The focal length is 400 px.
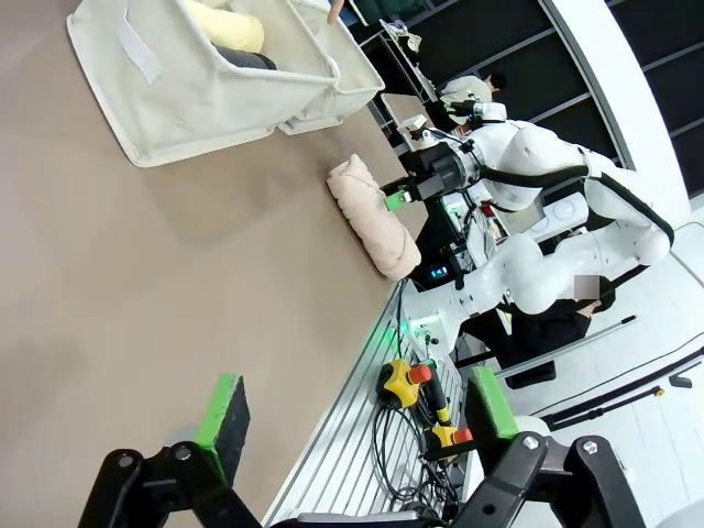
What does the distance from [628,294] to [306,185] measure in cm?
360.3

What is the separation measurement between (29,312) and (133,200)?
0.14m

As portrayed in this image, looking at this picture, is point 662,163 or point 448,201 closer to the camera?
point 448,201

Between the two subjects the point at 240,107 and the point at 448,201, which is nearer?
the point at 240,107

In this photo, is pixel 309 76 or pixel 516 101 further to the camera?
pixel 516 101

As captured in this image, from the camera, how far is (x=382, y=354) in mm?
869

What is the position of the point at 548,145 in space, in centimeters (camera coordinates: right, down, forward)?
(31.8, -20.1, 56.8)

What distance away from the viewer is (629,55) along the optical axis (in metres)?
2.96

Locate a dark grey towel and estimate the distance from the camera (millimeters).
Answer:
[250, 57], 440 millimeters

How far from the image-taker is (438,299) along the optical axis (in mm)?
1013

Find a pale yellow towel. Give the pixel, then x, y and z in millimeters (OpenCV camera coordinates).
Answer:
(226,22), at (-163, -323, 433)

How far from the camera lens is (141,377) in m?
0.26

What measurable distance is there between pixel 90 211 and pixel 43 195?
4.4cm

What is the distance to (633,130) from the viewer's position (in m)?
3.22

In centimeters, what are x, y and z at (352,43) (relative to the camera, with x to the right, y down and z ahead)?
(0.3, -46.8, 73.4)

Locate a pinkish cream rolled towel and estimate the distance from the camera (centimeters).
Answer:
(374, 215), 62.6 centimeters

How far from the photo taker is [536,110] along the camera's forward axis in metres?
3.72

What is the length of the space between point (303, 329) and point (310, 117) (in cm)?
34.0

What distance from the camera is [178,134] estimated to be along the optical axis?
0.33 meters

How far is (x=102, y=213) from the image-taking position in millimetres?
281
